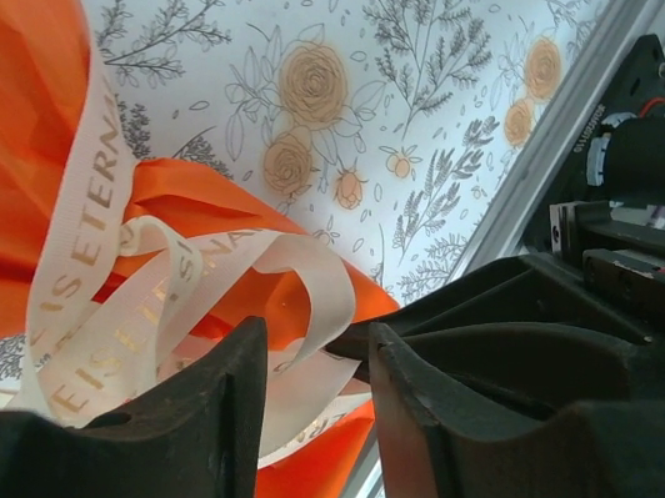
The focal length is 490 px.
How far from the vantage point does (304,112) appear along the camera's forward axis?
0.241 m

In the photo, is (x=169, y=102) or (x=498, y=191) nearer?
(x=169, y=102)

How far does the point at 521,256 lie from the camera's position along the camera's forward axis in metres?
0.177

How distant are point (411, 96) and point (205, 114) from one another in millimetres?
121

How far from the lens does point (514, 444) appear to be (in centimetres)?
4.2

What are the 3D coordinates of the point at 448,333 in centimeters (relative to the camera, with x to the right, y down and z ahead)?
(3.4, 2.5, 14.4)

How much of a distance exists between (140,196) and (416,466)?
119mm

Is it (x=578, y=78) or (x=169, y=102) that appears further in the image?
(x=578, y=78)

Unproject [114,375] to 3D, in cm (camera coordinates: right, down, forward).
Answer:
(-6.2, 3.6, 13.4)

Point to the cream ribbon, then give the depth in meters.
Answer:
(168, 295), 0.137 meters

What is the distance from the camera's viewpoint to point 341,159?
0.258 metres

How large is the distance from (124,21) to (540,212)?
29.2 cm

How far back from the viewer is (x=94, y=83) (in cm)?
13.5

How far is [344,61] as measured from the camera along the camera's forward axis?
0.815ft

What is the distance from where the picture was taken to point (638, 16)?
0.389 m

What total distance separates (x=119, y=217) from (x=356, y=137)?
14.8 centimetres

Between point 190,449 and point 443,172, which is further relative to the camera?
point 443,172

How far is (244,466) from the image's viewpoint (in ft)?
0.345
